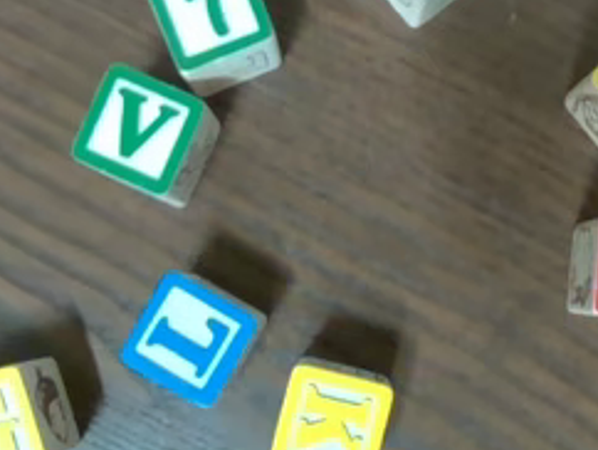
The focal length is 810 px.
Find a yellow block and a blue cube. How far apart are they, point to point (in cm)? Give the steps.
Yellow block: at (334, 399), depth ≈ 23.1 cm
Blue cube: at (186, 347), depth ≈ 22.9 cm
Gap across the image ≈ 4.5 cm
Depth gap = 23.1 - 22.9 = 0.2 cm
Straight-line distance = sqrt(gap across the image^2 + depth gap^2) = sqrt(4.5^2 + 0.2^2) = 4.5 cm
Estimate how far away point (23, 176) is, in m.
0.258
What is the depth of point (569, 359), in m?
0.264
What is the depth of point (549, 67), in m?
0.263
